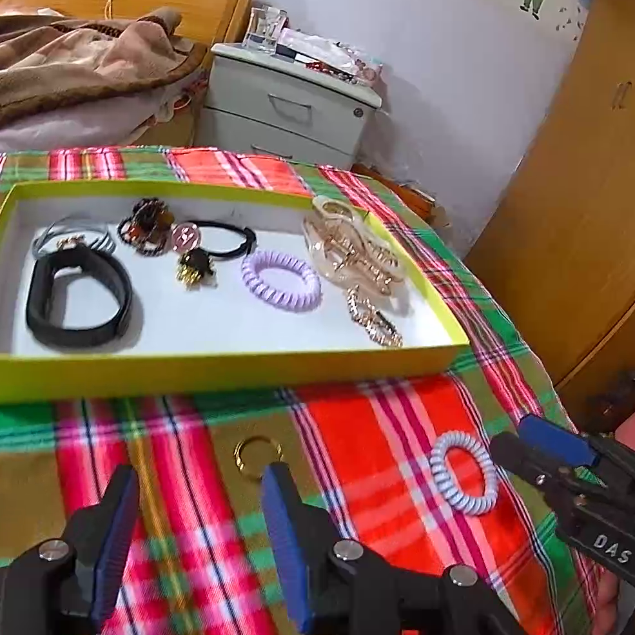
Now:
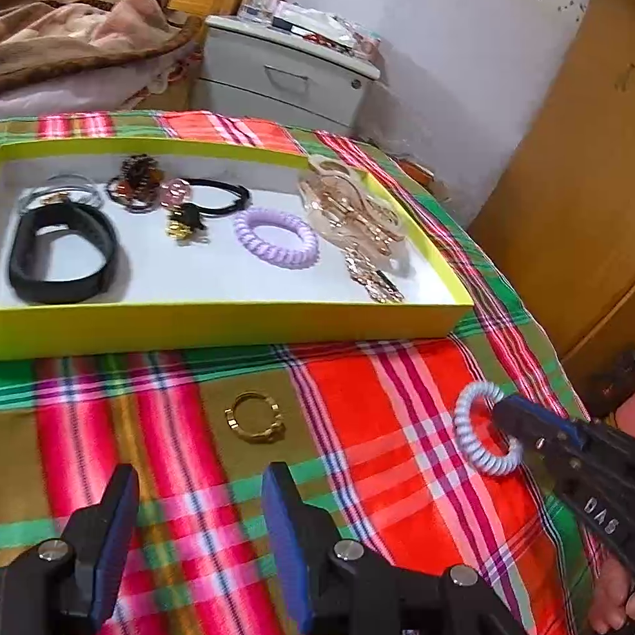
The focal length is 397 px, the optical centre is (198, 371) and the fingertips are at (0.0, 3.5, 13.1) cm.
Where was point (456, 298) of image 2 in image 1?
[453, 338]
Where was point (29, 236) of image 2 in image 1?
[46, 282]
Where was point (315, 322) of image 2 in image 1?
[317, 367]
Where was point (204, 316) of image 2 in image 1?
[213, 363]
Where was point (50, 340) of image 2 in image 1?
[69, 384]
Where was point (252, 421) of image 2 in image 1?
[257, 462]
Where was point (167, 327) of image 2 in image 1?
[179, 373]
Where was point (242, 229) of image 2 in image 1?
[249, 274]
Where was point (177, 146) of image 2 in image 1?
[186, 189]
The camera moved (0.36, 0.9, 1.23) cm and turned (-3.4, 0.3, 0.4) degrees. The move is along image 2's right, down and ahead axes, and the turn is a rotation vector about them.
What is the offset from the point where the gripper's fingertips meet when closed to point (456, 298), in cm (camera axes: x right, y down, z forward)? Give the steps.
Same point in image 1: (453, 338)
Lens distortion: too large to triangulate
Estimated depth ≈ 20.9 cm
Right of the camera ≈ 16.3 cm
Down from the camera ≈ -4.6 cm
Offset = (right, down, depth) - fingertips = (16.3, -4.6, 20.9) - (0.0, 3.5, 13.1) = (16.3, -8.1, 7.8) cm
Between the fingers? no
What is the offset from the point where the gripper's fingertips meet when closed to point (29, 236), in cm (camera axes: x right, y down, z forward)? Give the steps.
Same point in image 1: (46, 282)
Lens distortion: too large to triangulate
Estimated depth ≈ 17.2 cm
Right of the camera ≈ -8.2 cm
Down from the camera ≈ -6.6 cm
Offset = (right, down, depth) - fingertips = (-8.2, -6.6, 17.2) - (0.0, 3.5, 13.1) = (-8.2, -10.1, 4.1) cm
Between the fingers? no
